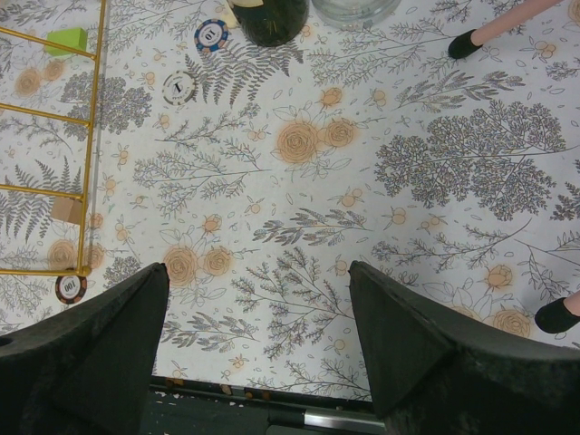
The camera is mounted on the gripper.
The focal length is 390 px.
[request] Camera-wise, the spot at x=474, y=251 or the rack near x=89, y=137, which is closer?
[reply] The spot at x=474, y=251, I think.
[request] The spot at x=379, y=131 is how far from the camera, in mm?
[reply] 376 millimeters.
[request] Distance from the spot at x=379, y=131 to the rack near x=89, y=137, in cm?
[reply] Approximately 32.0 centimeters.
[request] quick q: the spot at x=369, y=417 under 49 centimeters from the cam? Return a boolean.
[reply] true
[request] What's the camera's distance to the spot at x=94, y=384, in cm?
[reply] It's 8.1 centimeters away.
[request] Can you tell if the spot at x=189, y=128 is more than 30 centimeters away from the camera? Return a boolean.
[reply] true
